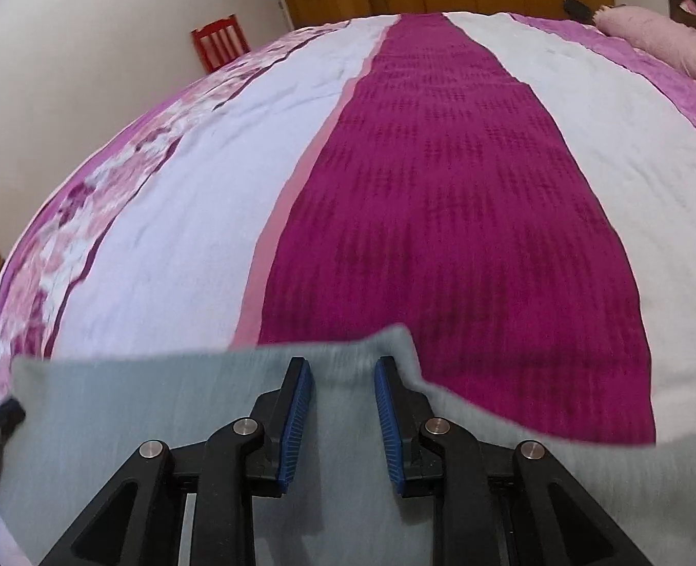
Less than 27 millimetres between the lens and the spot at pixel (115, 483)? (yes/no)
No

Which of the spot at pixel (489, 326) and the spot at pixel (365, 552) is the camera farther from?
The spot at pixel (489, 326)

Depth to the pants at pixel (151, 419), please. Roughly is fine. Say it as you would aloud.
One hundred fifteen millimetres

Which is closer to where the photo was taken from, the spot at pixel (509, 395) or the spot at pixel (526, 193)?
The spot at pixel (509, 395)

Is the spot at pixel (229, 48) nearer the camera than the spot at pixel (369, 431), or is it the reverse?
The spot at pixel (369, 431)

